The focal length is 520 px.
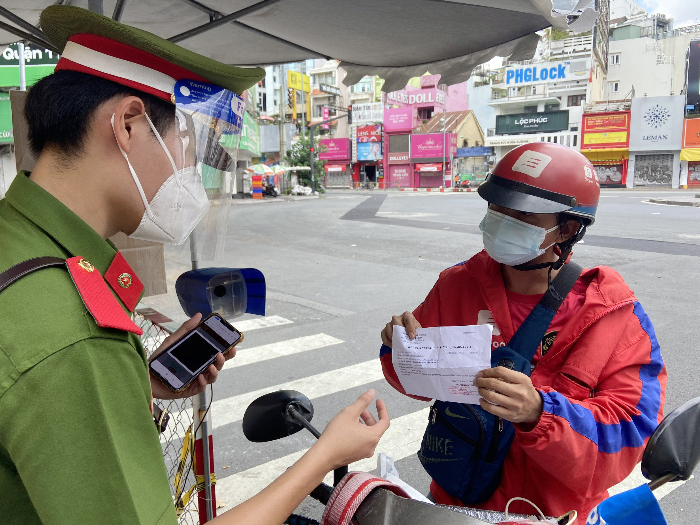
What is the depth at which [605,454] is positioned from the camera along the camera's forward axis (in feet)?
4.49

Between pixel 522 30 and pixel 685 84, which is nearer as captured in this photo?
pixel 522 30

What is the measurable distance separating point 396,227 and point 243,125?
13301mm

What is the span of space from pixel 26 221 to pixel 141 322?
1.41 m

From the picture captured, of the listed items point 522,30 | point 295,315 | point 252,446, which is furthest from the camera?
point 295,315

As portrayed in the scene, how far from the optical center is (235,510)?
0.88 metres

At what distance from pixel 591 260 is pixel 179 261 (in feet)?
24.1

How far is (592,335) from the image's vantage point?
1.47 meters

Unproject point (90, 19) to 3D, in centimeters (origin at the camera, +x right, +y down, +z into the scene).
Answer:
(-55, -51, 109)

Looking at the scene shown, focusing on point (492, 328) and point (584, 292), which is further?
point (584, 292)

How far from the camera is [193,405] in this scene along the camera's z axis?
1823 millimetres

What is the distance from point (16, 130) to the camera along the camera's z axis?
2.98 m

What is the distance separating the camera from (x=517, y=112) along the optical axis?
151ft

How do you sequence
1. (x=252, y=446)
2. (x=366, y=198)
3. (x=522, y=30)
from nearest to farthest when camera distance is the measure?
(x=522, y=30), (x=252, y=446), (x=366, y=198)

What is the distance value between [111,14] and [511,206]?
2.84 m

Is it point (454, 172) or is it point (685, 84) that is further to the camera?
point (454, 172)

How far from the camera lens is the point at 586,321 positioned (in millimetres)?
1498

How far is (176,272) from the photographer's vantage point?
8.52 meters

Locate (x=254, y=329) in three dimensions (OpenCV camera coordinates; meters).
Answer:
(-1.12, 0.79, 6.04)

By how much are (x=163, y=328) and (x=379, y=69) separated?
7.97 feet

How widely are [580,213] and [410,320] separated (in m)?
0.67

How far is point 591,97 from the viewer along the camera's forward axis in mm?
41036

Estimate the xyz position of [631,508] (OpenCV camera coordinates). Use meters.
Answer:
(0.64, 0.56, 1.18)
